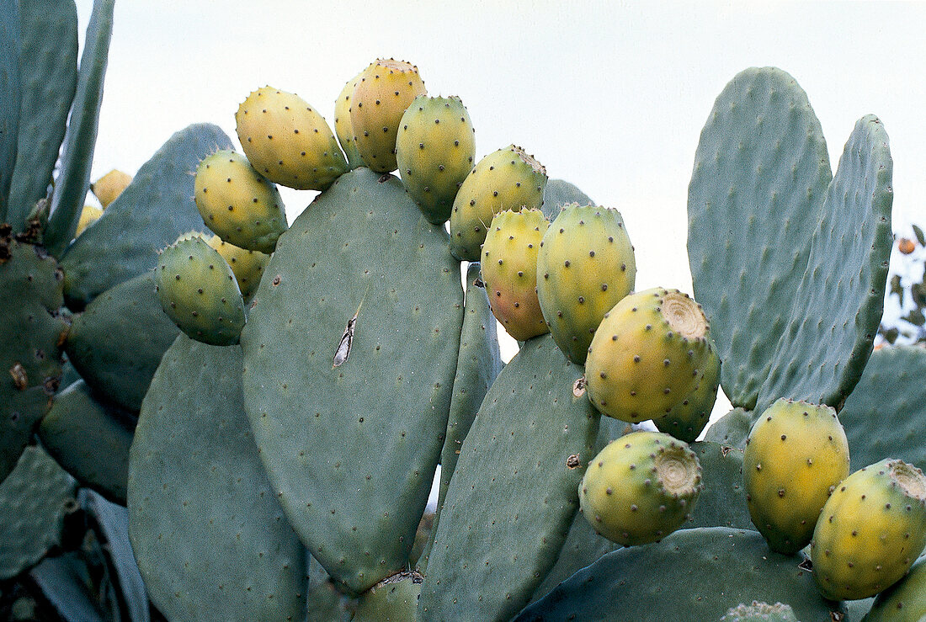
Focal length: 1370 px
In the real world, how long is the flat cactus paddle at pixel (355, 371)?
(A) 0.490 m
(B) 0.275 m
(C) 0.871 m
B
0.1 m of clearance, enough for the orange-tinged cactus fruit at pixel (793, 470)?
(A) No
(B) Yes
B
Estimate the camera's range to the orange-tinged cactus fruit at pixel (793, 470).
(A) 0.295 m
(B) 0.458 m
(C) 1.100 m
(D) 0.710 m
D
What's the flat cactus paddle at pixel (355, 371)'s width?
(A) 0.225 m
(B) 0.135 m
B
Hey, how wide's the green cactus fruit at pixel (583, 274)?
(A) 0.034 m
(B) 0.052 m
B
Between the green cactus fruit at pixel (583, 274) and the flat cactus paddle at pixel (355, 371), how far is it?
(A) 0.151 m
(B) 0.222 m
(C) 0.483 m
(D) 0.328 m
B
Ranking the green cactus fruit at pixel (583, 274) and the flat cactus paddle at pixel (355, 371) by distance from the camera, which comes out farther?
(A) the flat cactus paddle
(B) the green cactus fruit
A
